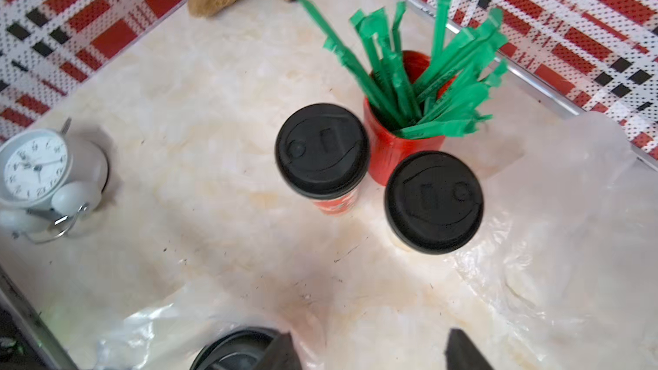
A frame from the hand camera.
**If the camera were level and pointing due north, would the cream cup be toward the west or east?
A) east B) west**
A

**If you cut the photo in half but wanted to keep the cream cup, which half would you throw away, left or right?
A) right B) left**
B

